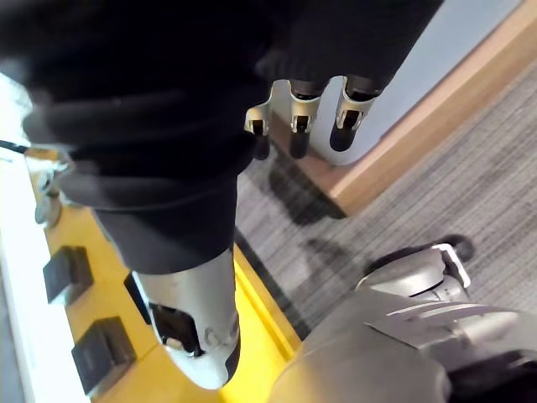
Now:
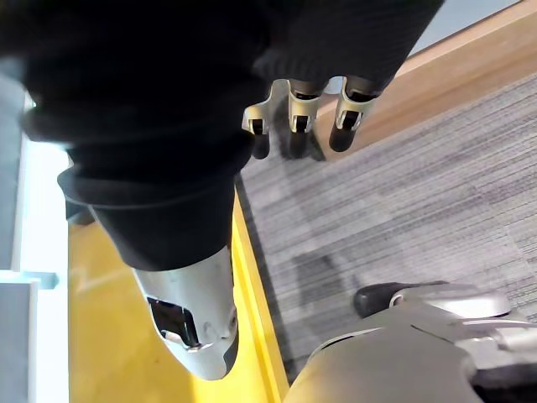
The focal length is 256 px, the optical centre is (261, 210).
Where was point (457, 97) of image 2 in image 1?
[467, 114]
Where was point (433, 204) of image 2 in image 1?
[494, 236]
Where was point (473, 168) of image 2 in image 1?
[519, 184]
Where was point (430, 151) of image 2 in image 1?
[463, 177]
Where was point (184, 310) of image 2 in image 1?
on the gripper
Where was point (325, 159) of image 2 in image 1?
[346, 216]
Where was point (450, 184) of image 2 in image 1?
[503, 208]
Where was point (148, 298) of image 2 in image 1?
on the gripper
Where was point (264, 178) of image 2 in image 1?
[286, 255]
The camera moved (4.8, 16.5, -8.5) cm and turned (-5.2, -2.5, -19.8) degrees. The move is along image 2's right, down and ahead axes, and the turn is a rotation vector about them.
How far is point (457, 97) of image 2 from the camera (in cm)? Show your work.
Match in image 1: (467, 114)
Lens distortion: small
With the camera's turn undone = (467, 114) rotated by (5.2, 2.5, 19.8) degrees = (518, 167)
Disparity in y = 167 − 97 = 70 px
Pixels from centre = 167 − 210 = -43 px
Depth = (focal length × move down − pixels from centre × move ahead) ÷ disparity = (256 × 16.5 − (-43) × (-8.5)) ÷ 70 = (4224 − 365.5) ÷ 70 = 3858.5 ÷ 70 = 55.1 cm
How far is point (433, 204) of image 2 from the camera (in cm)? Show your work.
Match in image 1: (494, 236)
Lens distortion: small
With the camera's turn undone = (494, 236) rotated by (5.2, 2.5, 19.8) degrees = (491, 294)
Disparity in y = 294 − 204 = 90 px
Pixels from centre = 294 − 210 = 84 px
Depth = (focal length × move down − pixels from centre × move ahead) ÷ disparity = (256 × 16.5 − 84 × (-8.5)) ÷ 90 = (4224 − (-714)) ÷ 90 = 4938 ÷ 90 = 54.9 cm
